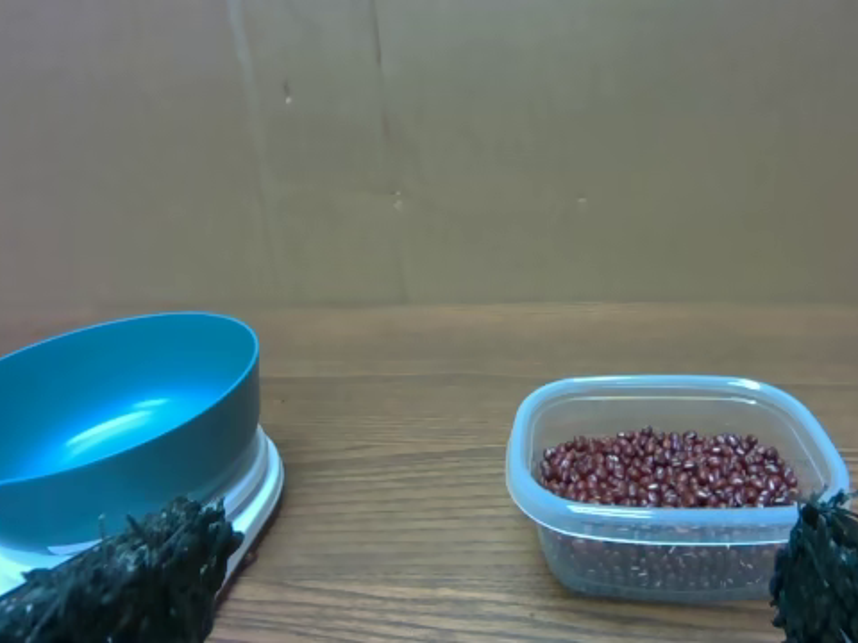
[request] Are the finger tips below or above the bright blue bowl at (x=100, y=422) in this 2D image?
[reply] below
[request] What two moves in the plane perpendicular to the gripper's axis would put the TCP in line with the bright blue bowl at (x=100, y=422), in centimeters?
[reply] 26.7 cm left / 14.4 cm down
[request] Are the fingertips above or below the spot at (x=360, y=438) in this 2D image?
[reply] below
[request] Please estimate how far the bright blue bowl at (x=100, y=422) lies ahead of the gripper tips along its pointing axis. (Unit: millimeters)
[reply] 237 mm
